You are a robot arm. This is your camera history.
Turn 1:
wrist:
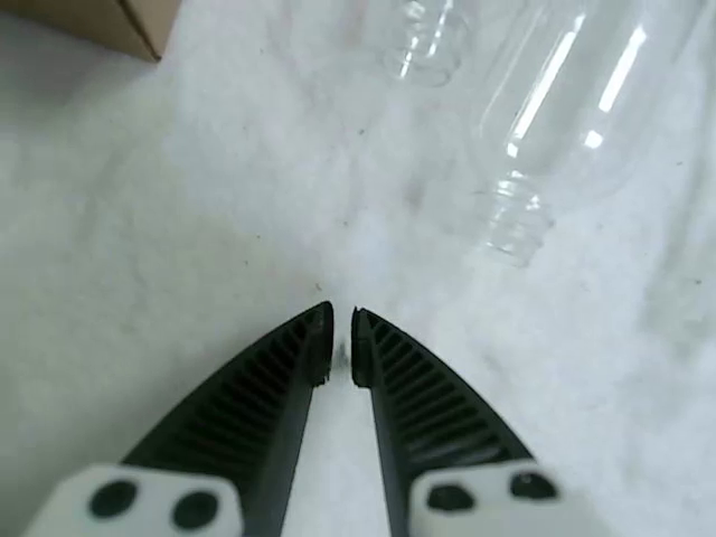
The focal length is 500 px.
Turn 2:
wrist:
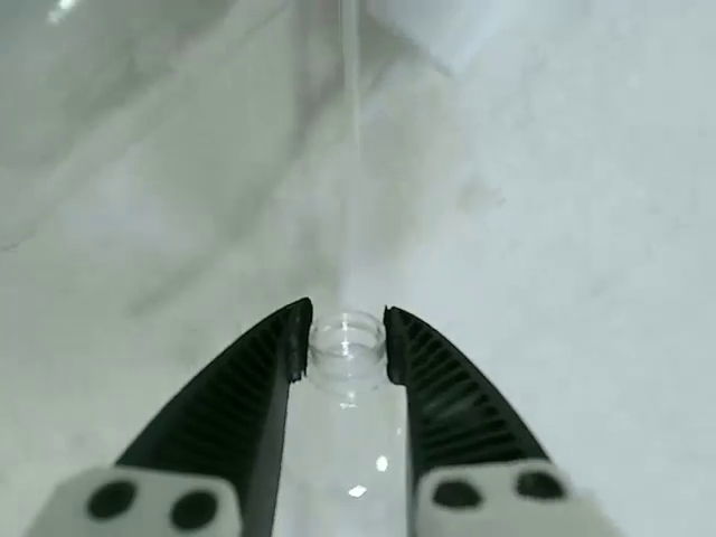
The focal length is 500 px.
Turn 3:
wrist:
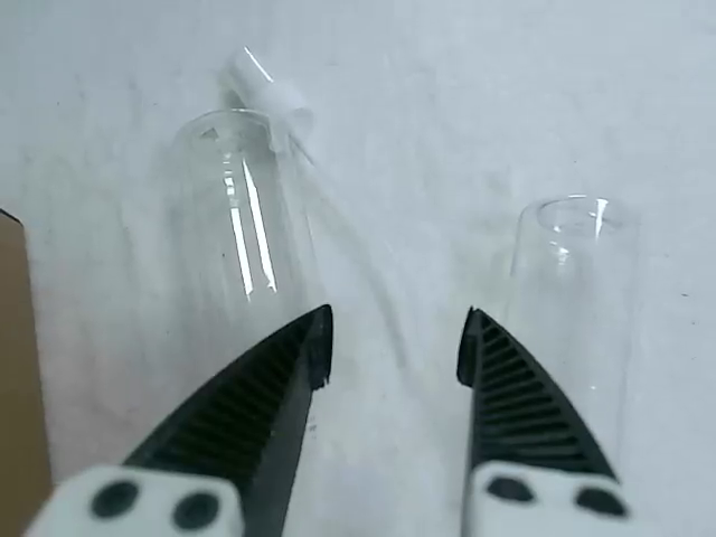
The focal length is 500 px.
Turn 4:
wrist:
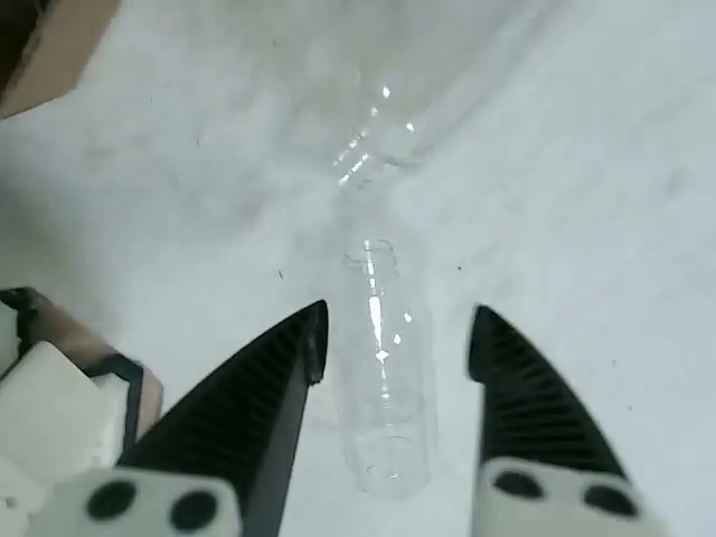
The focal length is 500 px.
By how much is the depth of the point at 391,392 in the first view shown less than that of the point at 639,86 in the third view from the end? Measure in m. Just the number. 0.020
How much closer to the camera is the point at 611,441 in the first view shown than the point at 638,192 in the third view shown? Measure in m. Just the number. 0.066
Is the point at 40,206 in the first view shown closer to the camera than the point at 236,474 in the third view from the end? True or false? False
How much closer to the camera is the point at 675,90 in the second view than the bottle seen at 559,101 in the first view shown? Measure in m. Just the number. 0.029
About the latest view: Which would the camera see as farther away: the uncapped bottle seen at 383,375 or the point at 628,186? uncapped bottle seen at 383,375
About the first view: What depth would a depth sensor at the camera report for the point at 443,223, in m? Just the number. 0.146
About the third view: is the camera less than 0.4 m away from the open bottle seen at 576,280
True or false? True
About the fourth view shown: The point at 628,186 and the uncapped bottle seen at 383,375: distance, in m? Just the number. 0.126
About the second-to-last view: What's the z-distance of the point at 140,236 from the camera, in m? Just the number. 0.206
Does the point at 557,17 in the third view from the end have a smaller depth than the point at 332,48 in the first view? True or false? True
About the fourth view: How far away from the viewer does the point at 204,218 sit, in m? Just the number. 0.200
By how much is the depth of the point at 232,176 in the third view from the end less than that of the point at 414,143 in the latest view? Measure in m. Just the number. 0.059
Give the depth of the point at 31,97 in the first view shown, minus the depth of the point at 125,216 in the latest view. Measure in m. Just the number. -0.065
